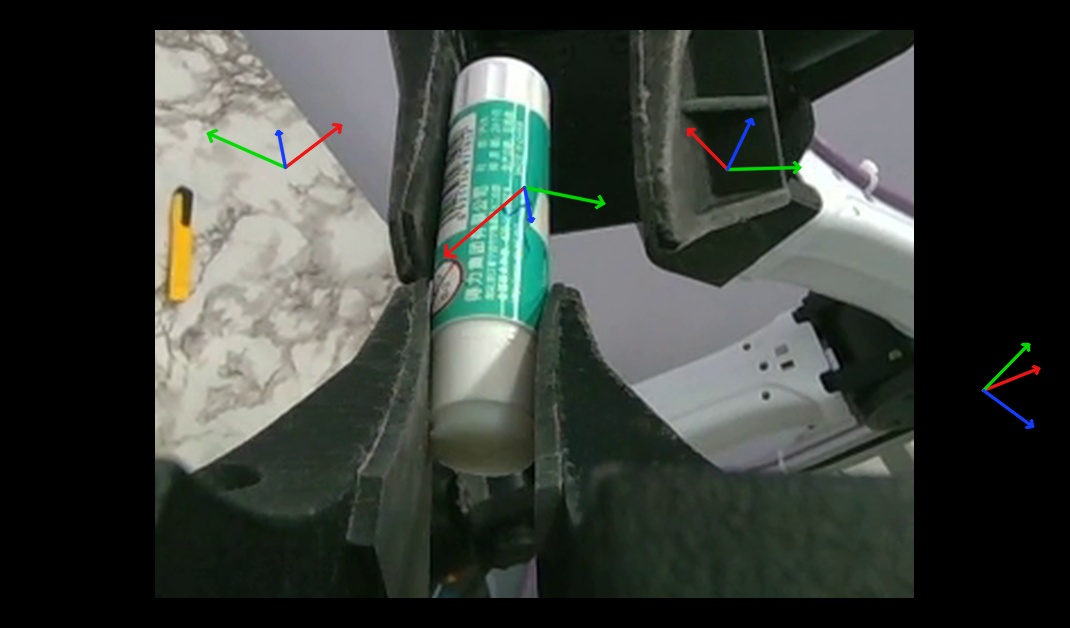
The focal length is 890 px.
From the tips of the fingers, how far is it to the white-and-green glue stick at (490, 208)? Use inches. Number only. 0.7
